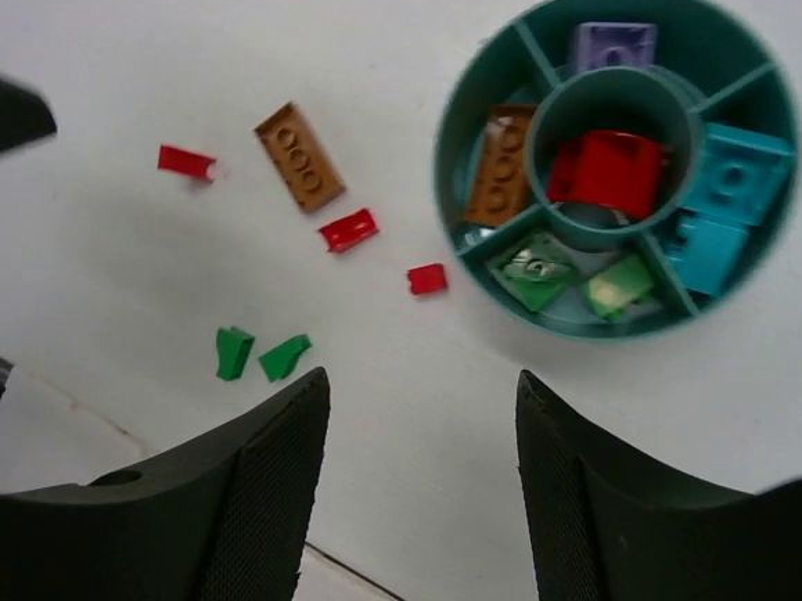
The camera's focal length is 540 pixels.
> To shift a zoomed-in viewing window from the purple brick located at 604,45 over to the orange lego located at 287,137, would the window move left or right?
Left.
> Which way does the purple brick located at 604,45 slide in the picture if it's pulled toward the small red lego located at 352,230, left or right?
Left.
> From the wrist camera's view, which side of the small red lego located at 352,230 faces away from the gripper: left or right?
Left.
